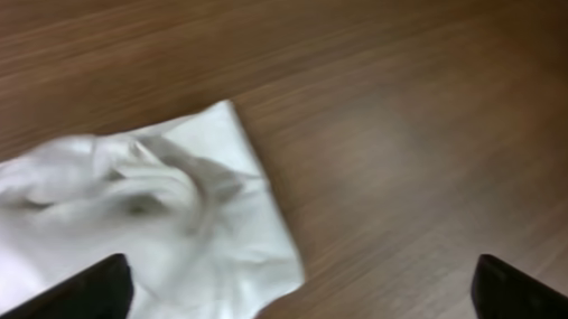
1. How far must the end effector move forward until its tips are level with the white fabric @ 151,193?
Around 5.2 in to go.
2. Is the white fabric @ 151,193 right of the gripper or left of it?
The answer is left.
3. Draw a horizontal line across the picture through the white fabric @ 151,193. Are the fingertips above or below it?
In the picture, the fingertips are below the white fabric @ 151,193.
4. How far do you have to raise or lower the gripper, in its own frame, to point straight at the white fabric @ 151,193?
Move the gripper 2.5 in down.
